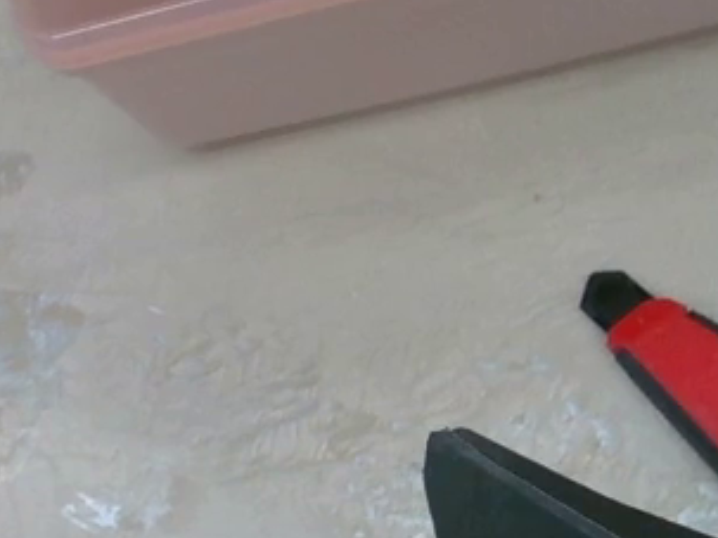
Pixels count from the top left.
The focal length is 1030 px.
[request] Answer this for the image: the spot at (x=124, y=58) closer to the camera than the spot at (x=406, y=290)?
[reply] Yep.
[request] How much distance separates the camera from the spot at (x=235, y=27) in centimeters? Number only.
[reply] 33.0
[request] Along the viewing direction, how far away is the spot at (x=389, y=323) in centimeters? Number only.
[reply] 40.2
[request] Distance of the spot at (x=366, y=264) from the lens in centimeters? Number only.
[reply] 41.1
[request] Let me know the depth of the spot at (x=240, y=181). [centimeters] Number only.
[reply] 43.3
[request] What's the z-distance of the spot at (x=418, y=233) from the camera in centimeters? Number only.
[reply] 41.1
[request] How far is the spot at (x=366, y=264) from the spot at (x=418, y=233) in centimeters? Number only.
[reply] 2.3
[request] Any idea how far the spot at (x=406, y=290) is from the spot at (x=235, y=27) in centimeters? Number only.
[reply] 12.7
